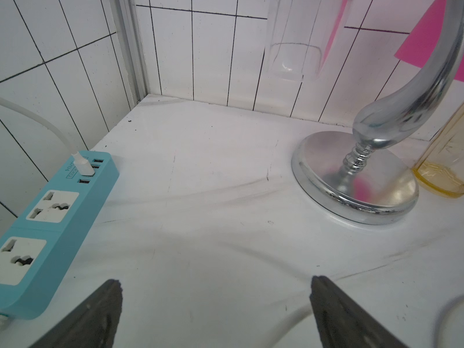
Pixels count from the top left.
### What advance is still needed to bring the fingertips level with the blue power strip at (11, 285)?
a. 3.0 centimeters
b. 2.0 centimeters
a

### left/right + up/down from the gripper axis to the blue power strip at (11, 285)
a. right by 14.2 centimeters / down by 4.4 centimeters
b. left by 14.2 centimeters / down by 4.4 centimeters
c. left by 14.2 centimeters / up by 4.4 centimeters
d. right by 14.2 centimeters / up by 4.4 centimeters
b

